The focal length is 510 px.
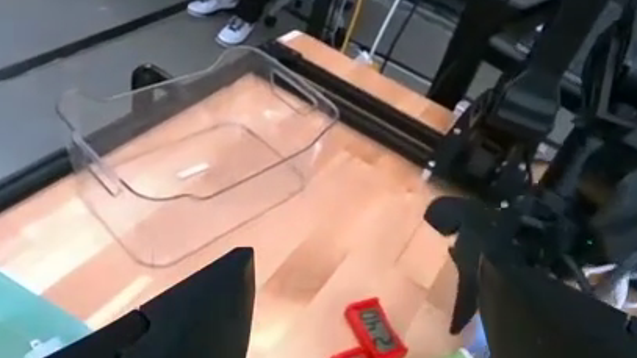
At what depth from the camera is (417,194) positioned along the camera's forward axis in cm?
66.5

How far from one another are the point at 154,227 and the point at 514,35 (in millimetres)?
758

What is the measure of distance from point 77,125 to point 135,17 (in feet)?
7.185

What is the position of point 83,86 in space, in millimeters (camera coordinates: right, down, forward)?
(-940, -369, 2020)

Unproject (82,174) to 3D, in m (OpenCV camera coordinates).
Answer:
(-0.253, -0.005, 0.539)

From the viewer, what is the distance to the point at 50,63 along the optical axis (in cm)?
207.7

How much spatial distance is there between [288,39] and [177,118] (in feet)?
0.990

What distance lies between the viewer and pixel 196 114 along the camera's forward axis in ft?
2.194

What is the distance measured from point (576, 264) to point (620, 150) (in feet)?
0.291

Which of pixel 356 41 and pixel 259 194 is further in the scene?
pixel 356 41

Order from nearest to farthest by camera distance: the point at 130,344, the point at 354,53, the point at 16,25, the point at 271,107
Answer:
the point at 130,344, the point at 271,107, the point at 16,25, the point at 354,53

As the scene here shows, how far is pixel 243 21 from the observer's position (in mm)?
2540

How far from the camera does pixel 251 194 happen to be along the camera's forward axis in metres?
0.589

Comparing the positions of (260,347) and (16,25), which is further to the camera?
(16,25)

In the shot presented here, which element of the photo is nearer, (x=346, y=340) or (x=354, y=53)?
(x=346, y=340)

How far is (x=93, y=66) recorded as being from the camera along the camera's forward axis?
2.136 m

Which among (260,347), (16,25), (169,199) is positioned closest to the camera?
(260,347)

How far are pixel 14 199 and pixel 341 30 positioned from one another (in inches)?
87.42

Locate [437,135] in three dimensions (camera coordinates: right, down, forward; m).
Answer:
(0.174, -0.064, 0.744)

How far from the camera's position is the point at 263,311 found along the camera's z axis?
0.480m

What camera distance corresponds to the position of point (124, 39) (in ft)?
7.657

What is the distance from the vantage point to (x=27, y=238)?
1.548 feet

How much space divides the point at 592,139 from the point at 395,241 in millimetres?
275
